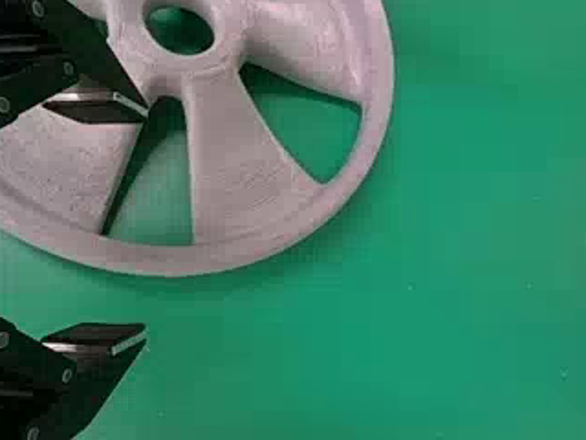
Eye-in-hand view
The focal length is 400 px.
Query: Please tell me the depth of the wheel at column 231, row 156 as seen from the camera. Give it in m. Reply in plain English.
Result: The wheel at column 231, row 156 is at a depth of 0.259 m.
Query: How long would a straight line from the wheel at column 231, row 156 to the spot at pixel column 173, row 285 be? Give it in m. Reply in plain English.
Result: The 3D distance between the wheel at column 231, row 156 and the spot at pixel column 173, row 285 comes to 0.090 m.
Query: Which one is farther, camera-wise: the spot at pixel column 129, row 281 or the spot at pixel column 471, row 24? Reply in plain English.
Result: For the spot at pixel column 129, row 281 versus the spot at pixel column 471, row 24, the deeper object is the spot at pixel column 471, row 24.
Query: Find the real distance, not the image one, between the spot at pixel column 425, row 422 and the spot at pixel column 511, row 286. Give it in m. Reply in plain English.
Result: In the real scene, the spot at pixel column 425, row 422 and the spot at pixel column 511, row 286 are separated by 0.142 m, point to point.
Query: Can you tell if the spot at pixel column 511, row 286 is closer to the camera than the spot at pixel column 297, row 338? Yes or no?
Result: No
Query: If you stretched a string from the spot at pixel column 129, row 281 straight to the spot at pixel column 389, row 92, how long would it be? Give it in m. Reply in plain English.
Result: Taking depth into account, the spot at pixel column 129, row 281 and the spot at pixel column 389, row 92 are 0.211 m apart.
Query: Depth to the spot at pixel column 389, row 92, please. Give it in m. Reply in plain English.
Result: In camera coordinates, the spot at pixel column 389, row 92 has a depth of 0.271 m.
